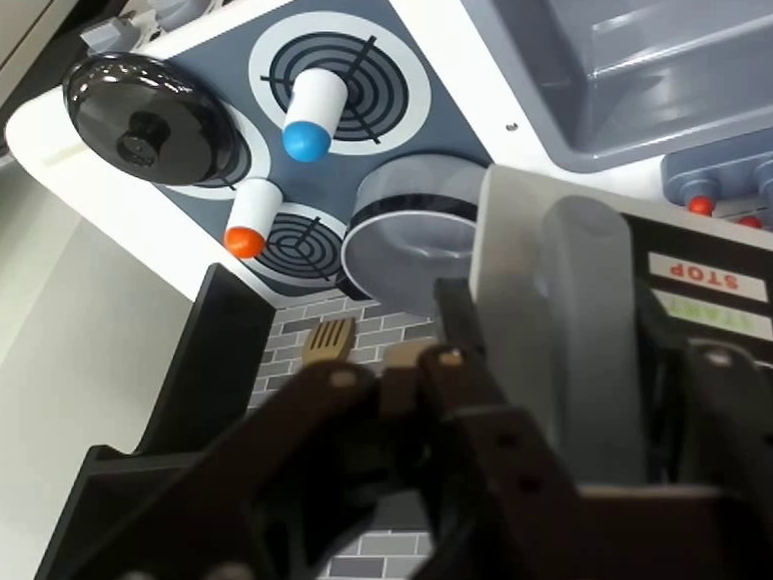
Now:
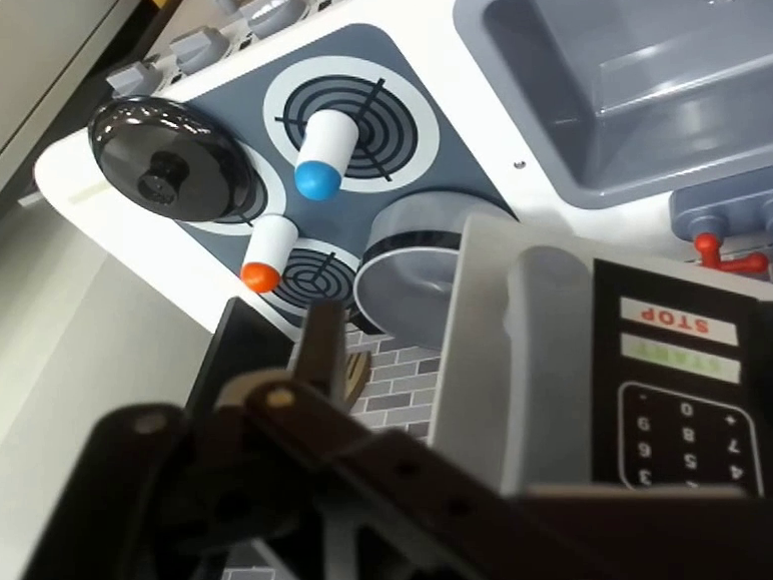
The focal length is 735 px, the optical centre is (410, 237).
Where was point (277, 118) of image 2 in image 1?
[263, 77]
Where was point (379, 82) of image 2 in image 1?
[370, 40]
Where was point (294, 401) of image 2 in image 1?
on the gripper
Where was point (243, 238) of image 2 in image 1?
[226, 203]
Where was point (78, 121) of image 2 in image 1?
[51, 80]
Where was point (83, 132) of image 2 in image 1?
[57, 91]
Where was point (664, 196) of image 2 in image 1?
[656, 160]
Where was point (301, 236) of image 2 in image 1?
[286, 201]
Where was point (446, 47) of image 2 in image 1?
[440, 3]
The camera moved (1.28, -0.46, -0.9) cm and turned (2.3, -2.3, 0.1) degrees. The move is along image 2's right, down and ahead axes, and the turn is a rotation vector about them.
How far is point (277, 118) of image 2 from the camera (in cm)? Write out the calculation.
In image 1: (263, 77)
Lens distortion: small
Corrected for the turn = (263, 77) rotated by (-2.3, 2.3, -0.1) degrees = (294, 109)
Disparity in x = 294 - 277 = 17 px
Pixels from centre = 294 - 410 = -116 px
Depth = (focal length * move right - pixels from centre * move ahead) / disparity = (735 * 1.28 - (-116) * (-0.9)) / 17 = (940.8 - 104.4) / 17 = 836.4 / 17 = 49.2 cm
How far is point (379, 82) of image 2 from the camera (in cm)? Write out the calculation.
In image 1: (370, 40)
Lens distortion: small
Corrected for the turn = (370, 40) rotated by (-2.3, 2.3, -0.1) degrees = (399, 72)
Disparity in x = 399 - 379 = 20 px
Pixels from centre = 399 - 410 = -11 px
Depth = (focal length * move right - pixels from centre * move ahead) / disparity = (735 * 1.28 - (-11) * (-0.9)) / 20 = (940.8 - 9.9) / 20 = 930.9 / 20 = 46.5 cm
